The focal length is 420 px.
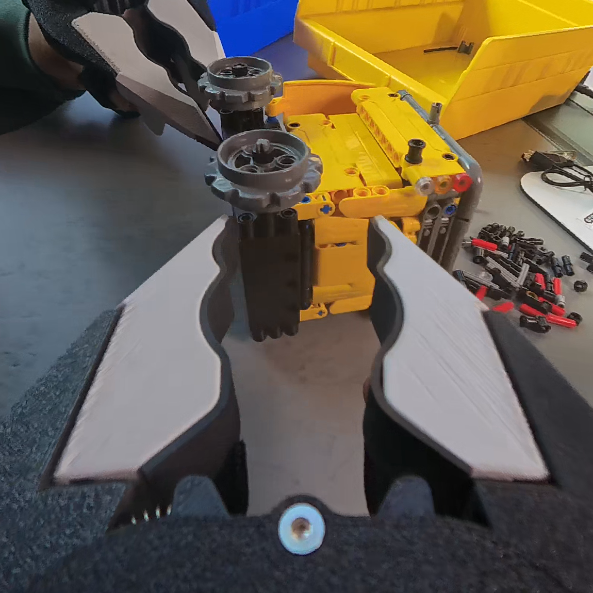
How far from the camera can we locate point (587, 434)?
0.068 metres

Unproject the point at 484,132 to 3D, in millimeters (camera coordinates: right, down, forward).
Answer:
(194, -173, 409)

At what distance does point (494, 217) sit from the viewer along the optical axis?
0.311 m

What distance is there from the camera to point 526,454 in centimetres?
6.6

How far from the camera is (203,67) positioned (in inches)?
8.85

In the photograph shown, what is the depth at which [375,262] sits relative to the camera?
12.7cm

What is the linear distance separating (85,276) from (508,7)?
1.915 feet

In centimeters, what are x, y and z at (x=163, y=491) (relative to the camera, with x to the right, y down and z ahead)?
(-2.1, 2.9, 6.8)

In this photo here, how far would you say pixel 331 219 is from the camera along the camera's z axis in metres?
0.164

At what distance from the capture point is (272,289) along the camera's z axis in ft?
0.579

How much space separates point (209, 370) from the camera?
0.080 meters

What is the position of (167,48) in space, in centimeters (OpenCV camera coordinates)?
(-8.1, -15.7, 24.8)

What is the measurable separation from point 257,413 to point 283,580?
0.467ft

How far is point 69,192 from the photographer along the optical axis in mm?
272
